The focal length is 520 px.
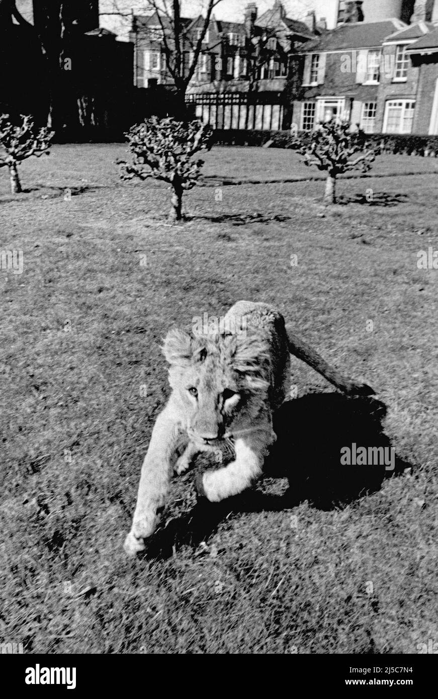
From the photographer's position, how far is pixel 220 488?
12.5ft

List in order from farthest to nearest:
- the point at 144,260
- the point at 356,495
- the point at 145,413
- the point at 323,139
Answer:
the point at 323,139, the point at 144,260, the point at 145,413, the point at 356,495

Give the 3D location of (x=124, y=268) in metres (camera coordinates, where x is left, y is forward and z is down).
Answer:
(1.76, 9.80, -1.51)

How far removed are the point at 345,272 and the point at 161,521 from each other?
712 centimetres

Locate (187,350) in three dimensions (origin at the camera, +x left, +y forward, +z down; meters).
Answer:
(0.21, 3.55, 0.01)

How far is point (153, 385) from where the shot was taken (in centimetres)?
586

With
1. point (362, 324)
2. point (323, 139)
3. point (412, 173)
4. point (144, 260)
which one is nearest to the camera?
point (362, 324)

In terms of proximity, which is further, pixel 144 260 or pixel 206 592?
pixel 144 260

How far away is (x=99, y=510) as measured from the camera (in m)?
4.11

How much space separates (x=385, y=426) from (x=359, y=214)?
10.3 metres

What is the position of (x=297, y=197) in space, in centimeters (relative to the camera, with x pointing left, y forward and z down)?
(-244, 1631, -473)

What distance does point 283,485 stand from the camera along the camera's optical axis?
14.8ft

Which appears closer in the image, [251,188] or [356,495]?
[356,495]

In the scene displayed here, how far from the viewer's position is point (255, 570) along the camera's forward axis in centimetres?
368

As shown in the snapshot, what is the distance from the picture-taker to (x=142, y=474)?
385cm

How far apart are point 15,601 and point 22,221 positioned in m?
11.1

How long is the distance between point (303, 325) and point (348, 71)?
1731 inches

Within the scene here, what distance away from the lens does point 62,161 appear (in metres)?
23.3

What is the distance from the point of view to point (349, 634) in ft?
10.7

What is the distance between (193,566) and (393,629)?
1.36 metres

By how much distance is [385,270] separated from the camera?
1023 cm

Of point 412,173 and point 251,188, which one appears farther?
point 412,173

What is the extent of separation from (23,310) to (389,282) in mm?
6322
